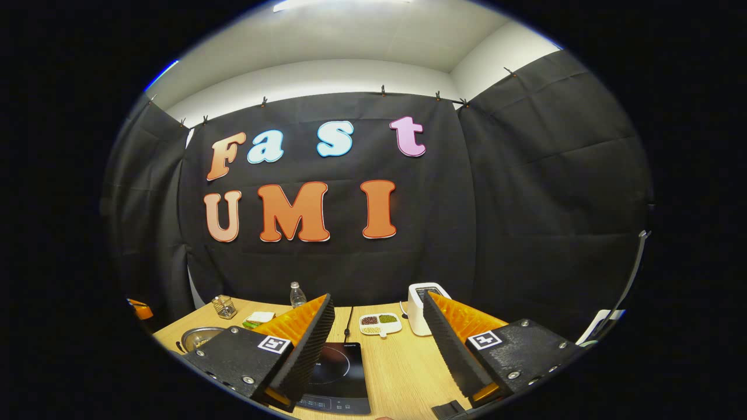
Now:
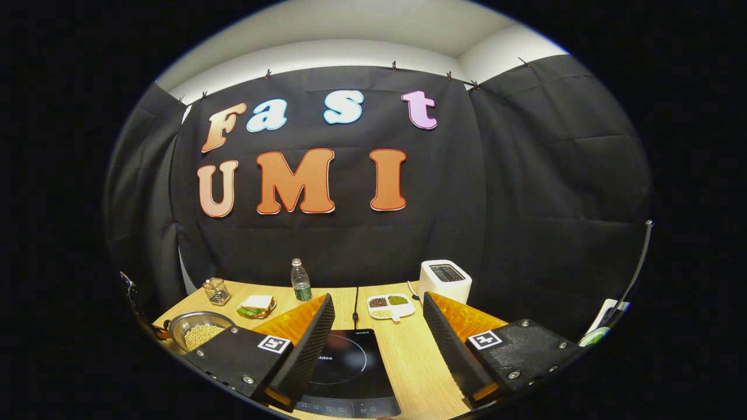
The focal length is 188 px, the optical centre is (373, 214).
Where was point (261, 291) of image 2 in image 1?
[264, 308]
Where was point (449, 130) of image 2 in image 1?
[437, 155]
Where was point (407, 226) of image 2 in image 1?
[398, 251]
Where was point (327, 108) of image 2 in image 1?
[319, 141]
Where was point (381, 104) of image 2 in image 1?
[370, 134]
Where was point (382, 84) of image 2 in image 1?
[371, 112]
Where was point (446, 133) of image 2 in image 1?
[434, 159]
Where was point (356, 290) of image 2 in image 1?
[350, 309]
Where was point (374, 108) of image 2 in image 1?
[364, 138]
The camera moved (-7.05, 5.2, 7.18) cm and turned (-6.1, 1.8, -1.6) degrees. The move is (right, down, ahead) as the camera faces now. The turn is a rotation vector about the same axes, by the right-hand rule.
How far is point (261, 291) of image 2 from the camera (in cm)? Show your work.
Same point in image 1: (264, 308)
Lens distortion: too large to triangulate
Depth ≈ 69.3 cm
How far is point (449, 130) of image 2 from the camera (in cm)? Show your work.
Same point in image 1: (437, 155)
Lens distortion: too large to triangulate
Depth ≈ 87.9 cm
